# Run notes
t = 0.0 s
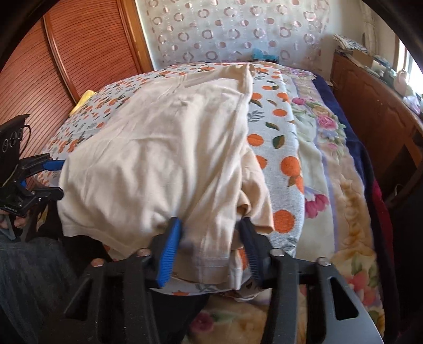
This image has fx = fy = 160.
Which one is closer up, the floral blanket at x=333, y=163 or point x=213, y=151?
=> point x=213, y=151
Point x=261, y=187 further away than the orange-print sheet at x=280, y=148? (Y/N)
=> N
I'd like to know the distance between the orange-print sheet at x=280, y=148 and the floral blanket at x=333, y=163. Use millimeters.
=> approx. 418 mm
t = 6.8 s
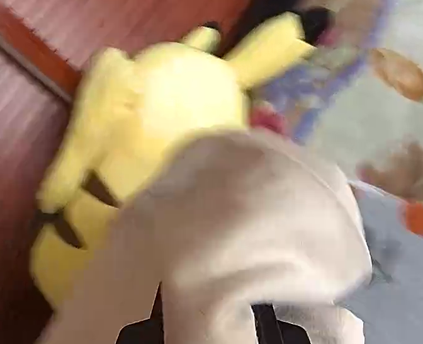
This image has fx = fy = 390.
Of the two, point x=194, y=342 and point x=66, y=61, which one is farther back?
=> point x=66, y=61
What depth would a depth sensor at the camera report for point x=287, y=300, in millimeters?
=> approx. 101 mm
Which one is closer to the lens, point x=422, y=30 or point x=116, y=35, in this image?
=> point x=422, y=30
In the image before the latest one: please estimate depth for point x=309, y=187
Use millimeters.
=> approx. 386 mm
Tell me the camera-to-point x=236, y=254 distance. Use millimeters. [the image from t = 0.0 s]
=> approx. 94 mm
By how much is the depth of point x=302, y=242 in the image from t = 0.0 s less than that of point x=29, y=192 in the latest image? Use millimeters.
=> 272 mm
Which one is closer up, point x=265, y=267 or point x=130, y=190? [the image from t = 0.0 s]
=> point x=265, y=267
